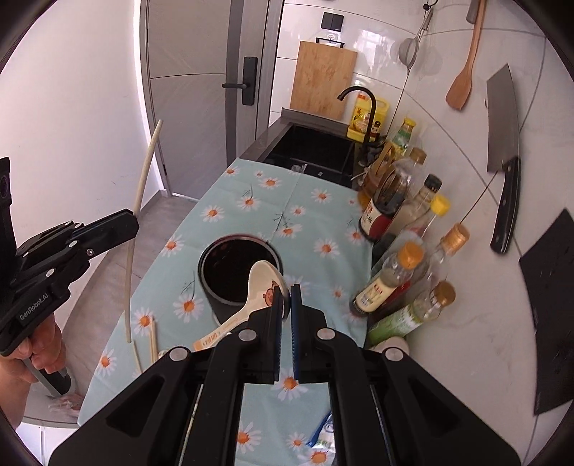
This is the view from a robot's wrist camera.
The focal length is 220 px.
How far is the spot at pixel (445, 329) from the spot at pixel (385, 189)? I need it in cm. Answer: 32.1 centimeters
Does the spot at pixel (109, 203) or the spot at pixel (379, 69) sit farther from the camera? Answer: the spot at pixel (109, 203)
From this vantage point, how far off is the spot at pixel (153, 84)? I need it in cm. Answer: 96.7 centimeters
How far is the spot at pixel (318, 82) located from the spot at pixel (473, 205)? I need it in cm. Answer: 86.4 centimeters
What's the depth of the spot at pixel (473, 205) in this frame? I need it in cm. Answer: 24.8 centimeters
